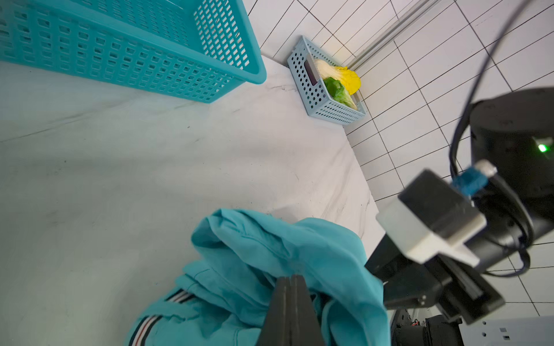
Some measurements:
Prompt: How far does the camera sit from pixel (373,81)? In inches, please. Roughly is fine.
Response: Approx. 28 inches.

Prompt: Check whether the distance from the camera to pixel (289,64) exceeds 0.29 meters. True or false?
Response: True.

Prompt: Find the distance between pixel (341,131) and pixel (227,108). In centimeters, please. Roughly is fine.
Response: Approx. 52 centimeters.

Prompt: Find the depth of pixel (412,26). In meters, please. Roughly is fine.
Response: Approx. 0.63 meters.

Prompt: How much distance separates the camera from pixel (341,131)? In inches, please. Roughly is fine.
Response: Approx. 30 inches.

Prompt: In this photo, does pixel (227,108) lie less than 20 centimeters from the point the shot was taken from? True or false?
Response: False.

